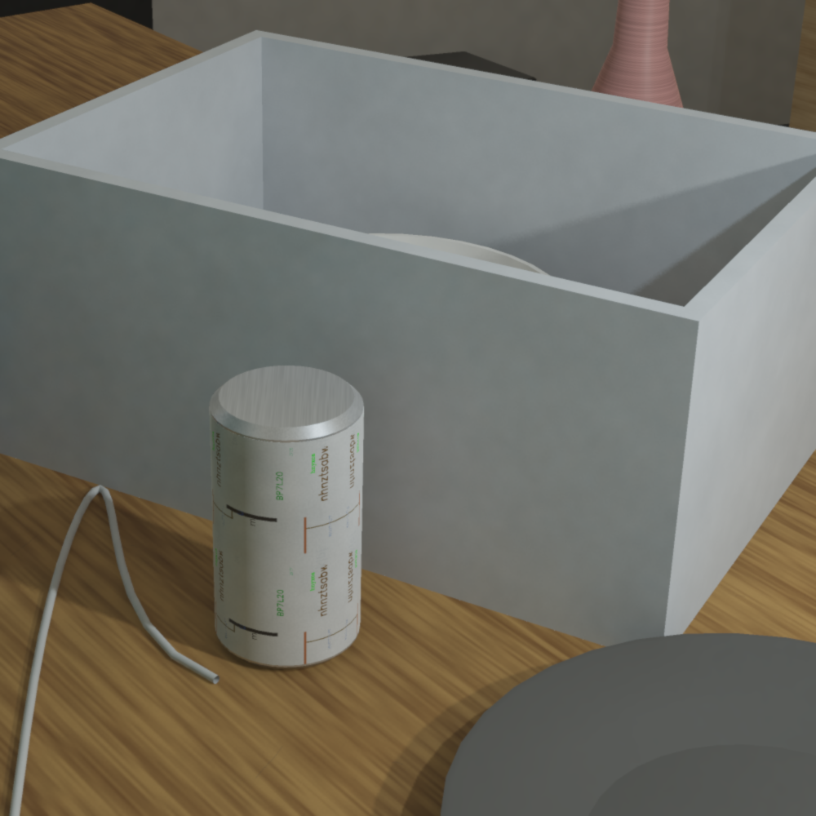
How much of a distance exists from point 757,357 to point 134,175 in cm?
37.1

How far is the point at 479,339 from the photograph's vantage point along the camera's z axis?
789 millimetres

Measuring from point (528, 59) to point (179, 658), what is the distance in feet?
11.257

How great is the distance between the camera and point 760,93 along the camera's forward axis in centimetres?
438.0

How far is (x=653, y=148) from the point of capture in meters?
0.988

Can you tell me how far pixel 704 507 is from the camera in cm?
81.4

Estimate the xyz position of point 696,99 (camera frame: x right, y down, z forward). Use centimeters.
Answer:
(69.1, -73.8, 431.6)

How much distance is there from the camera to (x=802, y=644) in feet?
2.590

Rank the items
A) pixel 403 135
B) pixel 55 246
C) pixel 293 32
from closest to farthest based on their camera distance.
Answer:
pixel 55 246 < pixel 403 135 < pixel 293 32

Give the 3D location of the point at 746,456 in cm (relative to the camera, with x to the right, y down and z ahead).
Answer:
(16.1, 2.3, 86.0)

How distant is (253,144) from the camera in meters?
1.104

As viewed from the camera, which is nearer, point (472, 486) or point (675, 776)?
point (675, 776)

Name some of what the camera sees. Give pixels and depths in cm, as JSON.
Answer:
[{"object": "can", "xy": [286, 515], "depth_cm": 76.0}]

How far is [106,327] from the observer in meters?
0.894

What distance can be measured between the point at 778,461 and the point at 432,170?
27.9 centimetres

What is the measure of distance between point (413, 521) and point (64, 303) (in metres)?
0.210

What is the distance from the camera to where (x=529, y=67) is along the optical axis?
4100 millimetres

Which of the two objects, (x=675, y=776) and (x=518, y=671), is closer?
(x=675, y=776)
